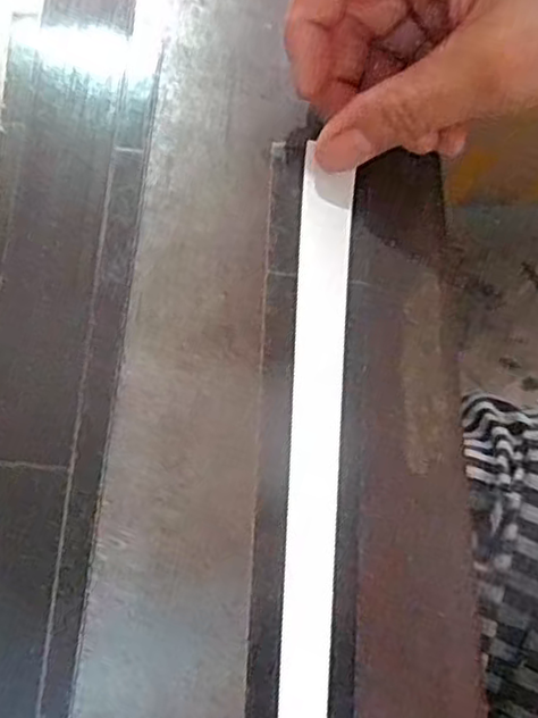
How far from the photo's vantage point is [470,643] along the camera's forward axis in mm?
214

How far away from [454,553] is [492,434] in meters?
0.245

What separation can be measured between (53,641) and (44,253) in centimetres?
11.6

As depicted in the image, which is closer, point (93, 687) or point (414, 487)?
point (93, 687)

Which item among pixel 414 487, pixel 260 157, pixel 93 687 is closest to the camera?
pixel 93 687

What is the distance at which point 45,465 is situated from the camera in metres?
0.210

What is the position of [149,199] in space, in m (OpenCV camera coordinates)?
(-0.041, -0.054, 0.245)

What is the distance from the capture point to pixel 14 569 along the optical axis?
20.1cm

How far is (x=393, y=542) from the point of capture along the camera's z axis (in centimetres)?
22.1

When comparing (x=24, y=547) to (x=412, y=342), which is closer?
(x=24, y=547)

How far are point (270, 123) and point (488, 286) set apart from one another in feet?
3.349

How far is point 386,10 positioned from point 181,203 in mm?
88

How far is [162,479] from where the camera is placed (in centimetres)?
21.7

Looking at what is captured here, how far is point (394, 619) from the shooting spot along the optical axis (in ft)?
0.706

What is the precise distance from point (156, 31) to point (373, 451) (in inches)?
6.69

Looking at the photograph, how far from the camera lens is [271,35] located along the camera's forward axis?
273mm

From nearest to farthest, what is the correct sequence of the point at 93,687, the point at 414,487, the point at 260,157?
the point at 93,687
the point at 414,487
the point at 260,157

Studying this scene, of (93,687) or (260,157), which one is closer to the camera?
(93,687)

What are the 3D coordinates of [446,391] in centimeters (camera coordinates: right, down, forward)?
(5.3, 0.9, 24.1)

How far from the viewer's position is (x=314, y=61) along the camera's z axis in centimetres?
24.0

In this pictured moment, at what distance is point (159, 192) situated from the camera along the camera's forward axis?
0.247 m

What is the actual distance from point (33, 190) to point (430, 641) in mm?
182

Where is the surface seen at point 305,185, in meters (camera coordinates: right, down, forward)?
(0.011, -0.059, 0.253)
